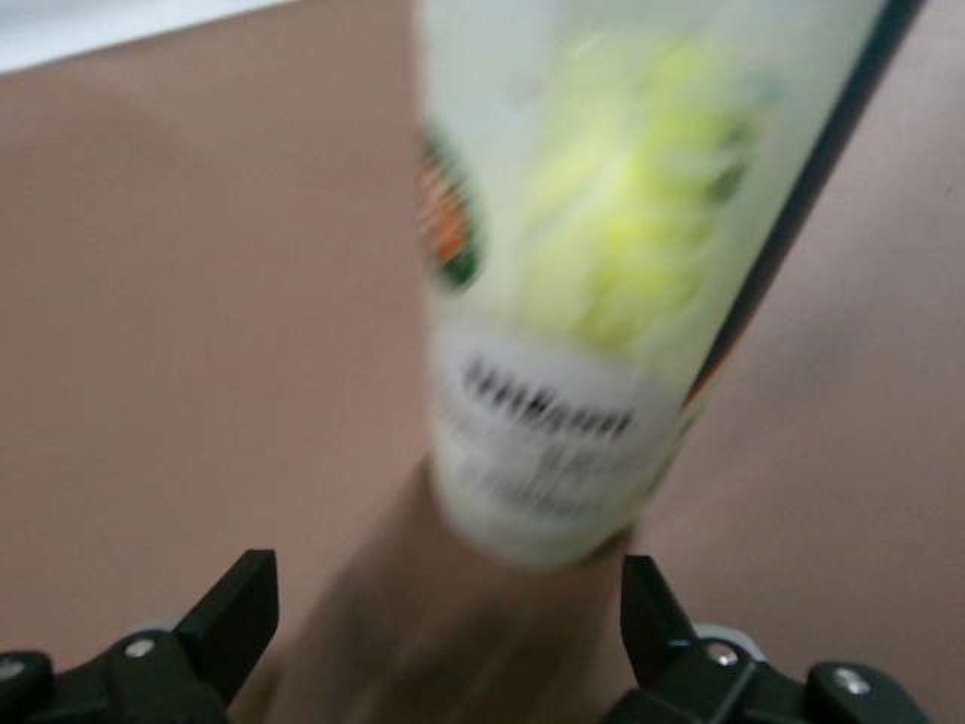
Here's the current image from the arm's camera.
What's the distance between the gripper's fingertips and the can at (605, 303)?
Around 101 millimeters, I'd say.

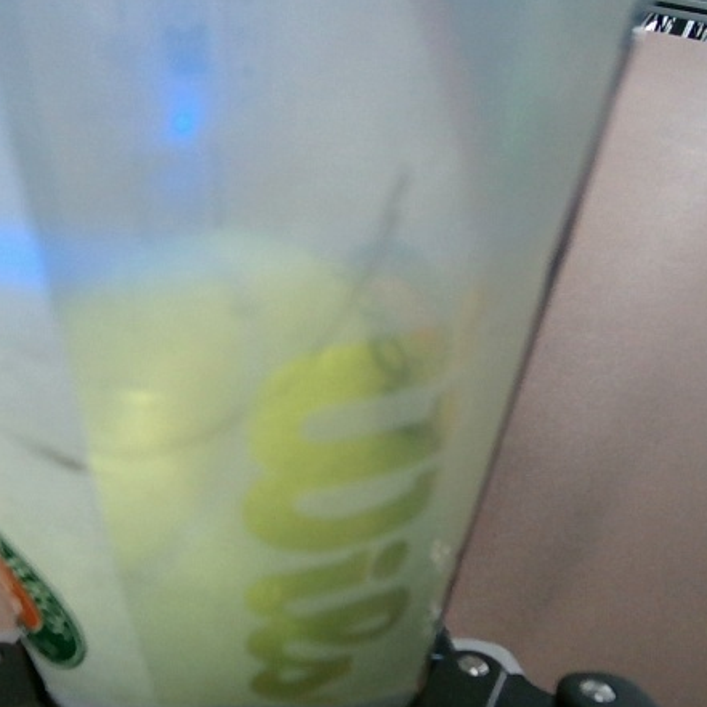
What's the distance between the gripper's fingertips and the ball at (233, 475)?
Around 104 millimeters, I'd say.

